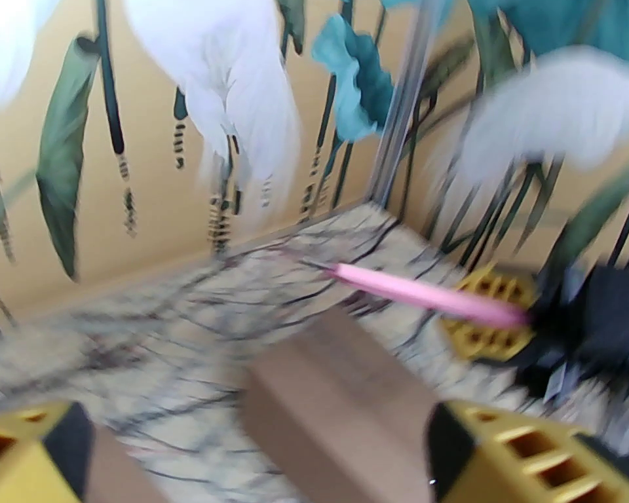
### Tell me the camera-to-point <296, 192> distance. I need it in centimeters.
82.8 cm.

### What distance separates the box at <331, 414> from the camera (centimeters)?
38.1 cm.

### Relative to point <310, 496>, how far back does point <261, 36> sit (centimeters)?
12.7 cm.

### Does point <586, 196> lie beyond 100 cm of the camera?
Nope.

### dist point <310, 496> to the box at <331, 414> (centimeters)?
14.0 cm.

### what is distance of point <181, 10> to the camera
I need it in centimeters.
45.9 cm.

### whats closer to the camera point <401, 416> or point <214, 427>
Point <401, 416>.

